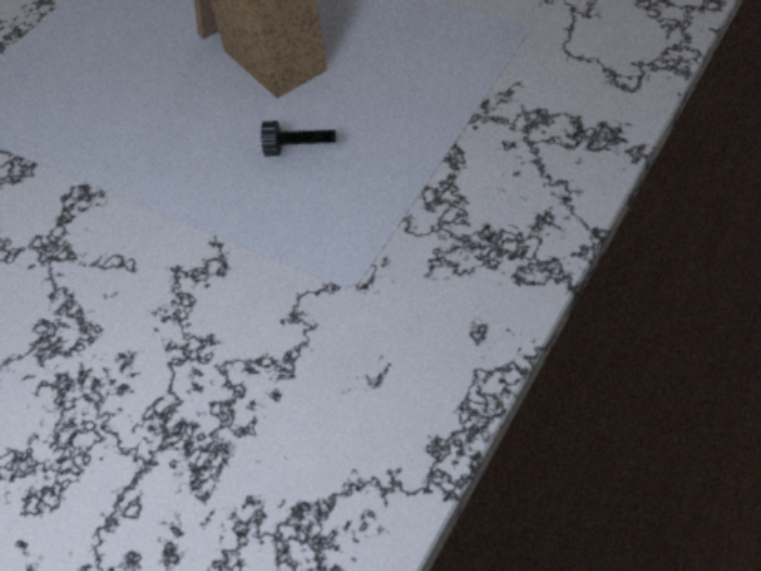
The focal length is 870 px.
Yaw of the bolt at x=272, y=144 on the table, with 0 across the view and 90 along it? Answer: About 1°.
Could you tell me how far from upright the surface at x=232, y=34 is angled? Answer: About 0°.
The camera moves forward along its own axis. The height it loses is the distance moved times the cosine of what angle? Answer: About 37°.
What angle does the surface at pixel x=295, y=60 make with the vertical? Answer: About 0°.
